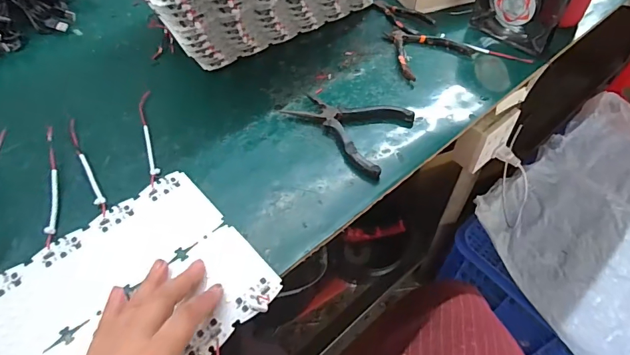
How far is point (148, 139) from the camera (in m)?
0.48
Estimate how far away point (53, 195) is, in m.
0.42
